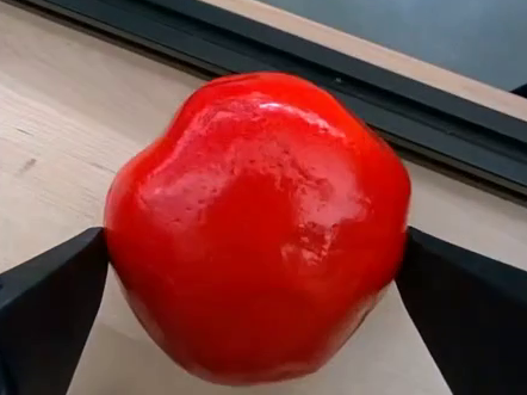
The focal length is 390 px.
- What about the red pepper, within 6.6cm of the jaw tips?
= yes
